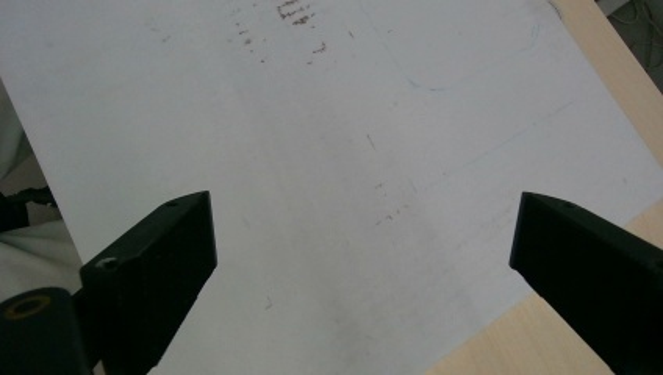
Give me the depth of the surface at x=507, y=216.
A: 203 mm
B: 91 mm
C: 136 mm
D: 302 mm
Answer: D
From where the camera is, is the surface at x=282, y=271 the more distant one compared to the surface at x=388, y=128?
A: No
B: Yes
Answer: A
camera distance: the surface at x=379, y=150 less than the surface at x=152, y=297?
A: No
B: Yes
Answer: A
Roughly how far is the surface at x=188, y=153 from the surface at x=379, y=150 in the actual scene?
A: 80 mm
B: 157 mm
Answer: B
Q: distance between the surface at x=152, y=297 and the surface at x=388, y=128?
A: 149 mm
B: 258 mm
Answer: B
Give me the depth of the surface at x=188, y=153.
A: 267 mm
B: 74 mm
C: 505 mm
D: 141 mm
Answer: A
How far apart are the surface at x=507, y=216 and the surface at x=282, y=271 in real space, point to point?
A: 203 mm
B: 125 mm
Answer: A
